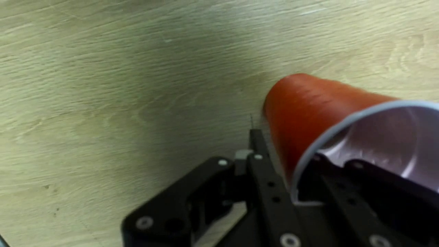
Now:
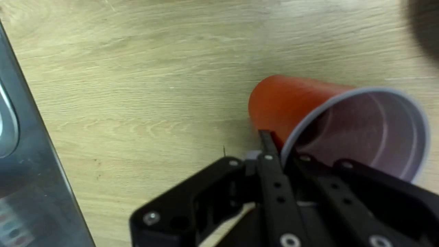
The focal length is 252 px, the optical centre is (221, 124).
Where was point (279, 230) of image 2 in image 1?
on the gripper
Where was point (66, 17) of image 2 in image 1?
out of view
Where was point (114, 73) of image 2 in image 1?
[63, 33]
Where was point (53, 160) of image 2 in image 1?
out of view
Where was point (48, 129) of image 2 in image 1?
out of view
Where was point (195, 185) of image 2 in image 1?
on the gripper
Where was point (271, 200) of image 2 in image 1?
on the gripper
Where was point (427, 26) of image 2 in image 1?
out of view
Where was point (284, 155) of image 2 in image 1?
on the gripper
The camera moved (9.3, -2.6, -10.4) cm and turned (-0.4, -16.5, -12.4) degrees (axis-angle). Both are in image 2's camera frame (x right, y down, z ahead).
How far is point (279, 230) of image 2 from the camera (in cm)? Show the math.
Same point in image 1: it moves with the camera, so can't triangulate
Estimated depth ≈ 7.2 cm
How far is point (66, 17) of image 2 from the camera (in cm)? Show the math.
Same point in image 1: out of view, so can't triangulate
Estimated depth ≈ 30.9 cm
